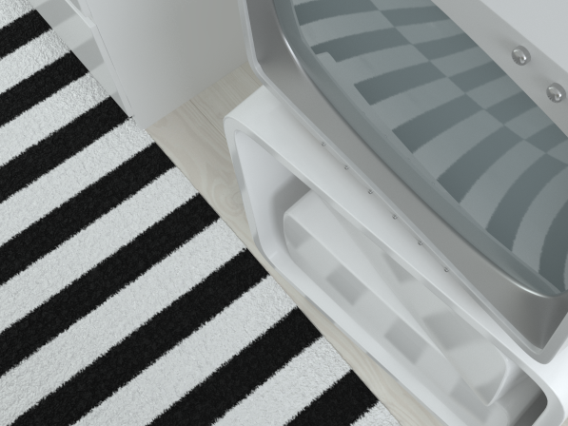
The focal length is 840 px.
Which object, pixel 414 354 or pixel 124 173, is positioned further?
pixel 124 173

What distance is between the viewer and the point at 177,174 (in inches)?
55.2

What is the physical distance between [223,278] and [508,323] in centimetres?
66

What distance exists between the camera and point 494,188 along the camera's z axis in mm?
609

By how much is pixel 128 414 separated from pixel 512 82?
883 mm

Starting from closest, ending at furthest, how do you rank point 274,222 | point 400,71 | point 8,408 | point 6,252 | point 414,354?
point 400,71
point 414,354
point 274,222
point 8,408
point 6,252

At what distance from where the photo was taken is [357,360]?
124 centimetres

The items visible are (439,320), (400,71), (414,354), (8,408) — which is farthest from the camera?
(8,408)

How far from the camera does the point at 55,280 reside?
1.33 m

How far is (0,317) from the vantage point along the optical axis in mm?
1316

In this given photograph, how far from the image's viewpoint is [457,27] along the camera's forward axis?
1.74 feet

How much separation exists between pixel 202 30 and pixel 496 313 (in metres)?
0.80

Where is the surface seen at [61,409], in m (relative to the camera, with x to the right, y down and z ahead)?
(-0.32, 0.28, 1.24)

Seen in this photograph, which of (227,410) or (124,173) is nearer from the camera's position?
(227,410)

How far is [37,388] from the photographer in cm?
126

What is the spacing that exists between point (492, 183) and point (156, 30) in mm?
804

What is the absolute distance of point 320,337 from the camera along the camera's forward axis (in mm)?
1257

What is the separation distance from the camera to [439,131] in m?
0.62

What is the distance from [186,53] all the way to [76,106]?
238mm

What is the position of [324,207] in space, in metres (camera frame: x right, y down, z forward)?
(0.05, -0.01, 1.06)

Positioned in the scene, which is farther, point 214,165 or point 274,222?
point 214,165

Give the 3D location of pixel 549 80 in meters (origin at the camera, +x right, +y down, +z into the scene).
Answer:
(0.14, -0.07, 0.45)

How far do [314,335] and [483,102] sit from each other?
76 cm
